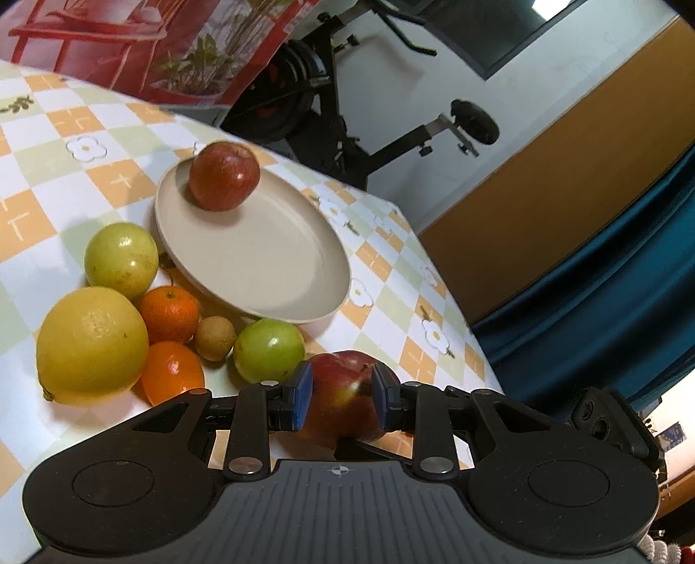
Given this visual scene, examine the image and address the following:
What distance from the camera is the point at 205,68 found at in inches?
31.01

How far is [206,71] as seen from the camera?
0.805 m

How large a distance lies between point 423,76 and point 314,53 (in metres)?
0.479

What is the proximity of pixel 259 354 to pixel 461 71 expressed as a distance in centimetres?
144.5

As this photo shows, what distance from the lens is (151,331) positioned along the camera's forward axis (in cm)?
15.7

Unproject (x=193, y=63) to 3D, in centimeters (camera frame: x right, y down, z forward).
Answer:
(-45.1, -70.3, 72.9)

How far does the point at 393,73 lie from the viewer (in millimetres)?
1177

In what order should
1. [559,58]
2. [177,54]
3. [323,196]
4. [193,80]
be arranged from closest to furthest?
[323,196] → [177,54] → [193,80] → [559,58]

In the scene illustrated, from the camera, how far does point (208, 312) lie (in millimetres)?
211

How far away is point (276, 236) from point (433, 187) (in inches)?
48.23

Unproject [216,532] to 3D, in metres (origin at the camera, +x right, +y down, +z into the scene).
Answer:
(-0.021, 0.040, 0.041)

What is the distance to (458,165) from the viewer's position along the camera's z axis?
4.187ft

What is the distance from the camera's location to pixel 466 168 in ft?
4.163

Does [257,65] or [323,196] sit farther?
[257,65]

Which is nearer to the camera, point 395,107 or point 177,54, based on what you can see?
point 177,54

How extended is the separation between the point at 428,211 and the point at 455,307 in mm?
995

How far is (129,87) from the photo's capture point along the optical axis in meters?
0.614

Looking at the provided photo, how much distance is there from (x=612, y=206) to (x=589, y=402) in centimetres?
78.6

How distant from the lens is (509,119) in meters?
1.102

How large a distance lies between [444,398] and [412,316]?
0.323m

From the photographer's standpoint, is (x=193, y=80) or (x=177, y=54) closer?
(x=177, y=54)

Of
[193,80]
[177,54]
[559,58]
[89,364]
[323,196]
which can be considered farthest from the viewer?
[559,58]

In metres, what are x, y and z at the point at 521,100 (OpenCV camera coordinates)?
(0.766, -0.825, 1.044)
